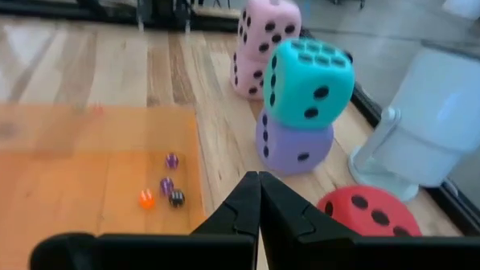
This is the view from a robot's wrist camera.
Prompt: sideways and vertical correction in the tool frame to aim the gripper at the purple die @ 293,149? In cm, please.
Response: 6.3 centimeters right, 7.4 centimeters down

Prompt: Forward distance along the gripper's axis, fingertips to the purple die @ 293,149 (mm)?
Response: 207 millimeters

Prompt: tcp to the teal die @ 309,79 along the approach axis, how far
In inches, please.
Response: 6.8 inches

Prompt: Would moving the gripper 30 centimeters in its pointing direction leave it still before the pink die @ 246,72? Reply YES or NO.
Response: YES

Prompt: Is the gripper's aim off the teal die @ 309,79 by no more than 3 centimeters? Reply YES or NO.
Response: NO

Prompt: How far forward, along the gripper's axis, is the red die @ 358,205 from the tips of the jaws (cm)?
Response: 11.5 centimeters

